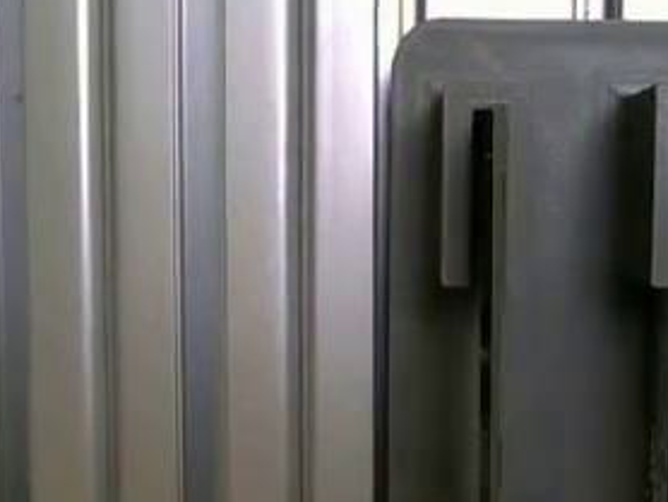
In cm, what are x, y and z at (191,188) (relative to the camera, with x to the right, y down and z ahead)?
(-2.9, -1.3, 19.5)

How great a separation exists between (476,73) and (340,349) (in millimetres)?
61

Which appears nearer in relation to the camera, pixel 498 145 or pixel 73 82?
pixel 498 145

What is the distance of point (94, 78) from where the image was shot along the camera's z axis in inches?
7.66

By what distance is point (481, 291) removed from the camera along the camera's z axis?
6.74 inches

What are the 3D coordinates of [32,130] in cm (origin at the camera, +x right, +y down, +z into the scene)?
(-6.0, -2.4, 19.5)

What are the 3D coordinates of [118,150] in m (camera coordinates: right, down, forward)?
(-0.043, -0.020, 0.195)

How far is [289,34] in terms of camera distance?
192mm

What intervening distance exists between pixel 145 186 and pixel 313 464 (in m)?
0.07

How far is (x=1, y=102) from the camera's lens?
7.80 inches

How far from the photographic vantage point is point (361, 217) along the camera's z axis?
191 mm

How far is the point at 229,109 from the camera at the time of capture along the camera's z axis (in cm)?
19.2

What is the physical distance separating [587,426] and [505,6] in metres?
0.09

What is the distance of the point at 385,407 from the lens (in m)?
0.19

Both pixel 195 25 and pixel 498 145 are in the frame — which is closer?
pixel 498 145

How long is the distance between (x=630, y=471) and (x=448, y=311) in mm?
48

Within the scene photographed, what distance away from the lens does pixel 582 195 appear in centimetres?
18.1

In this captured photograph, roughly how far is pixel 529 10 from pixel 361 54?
35mm

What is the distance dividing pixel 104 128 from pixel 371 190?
0.182ft

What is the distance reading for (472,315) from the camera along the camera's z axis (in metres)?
0.19
